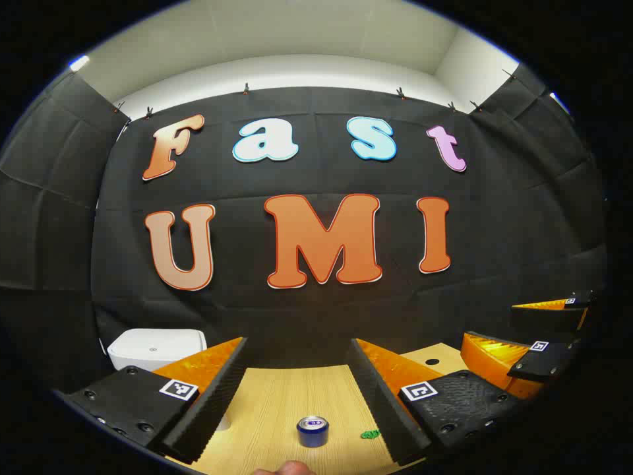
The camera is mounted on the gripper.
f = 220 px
> How far away does the table located at (276, 402) sit from the point where this was shot?
a) 90.7 cm
b) 44.3 cm
b
> How far away does the spot at pixel (354, 336) sit from the point where this was shot?
a) 147.7 cm
b) 31.1 cm
c) 321.7 cm
d) 67.8 cm
d
> How far away does the spot at pixel (424, 298) sit from the point where this was shot?
a) 69.6 cm
b) 23.2 cm
c) 40.2 cm
a
> How far away does the spot at pixel (411, 112) sit from the point where this was shot?
a) 75.8 cm
b) 43.1 cm
a
> How far away does the spot at pixel (180, 328) sit from the point where this was shot?
a) 60.7 cm
b) 41.1 cm
a
> How far away does the spot at pixel (124, 268) sit from the point where this was shot?
a) 38.7 cm
b) 58.3 cm
c) 132.3 cm
d) 87.8 cm
b
> The spot at pixel (378, 151) vs the spot at pixel (171, 274): is the first one farther from the camera?
a) No
b) Yes
b
> how far is the table located at (276, 402) from the spot at pixel (411, 112) in real life
a) 85.6 cm
b) 139.0 cm
b
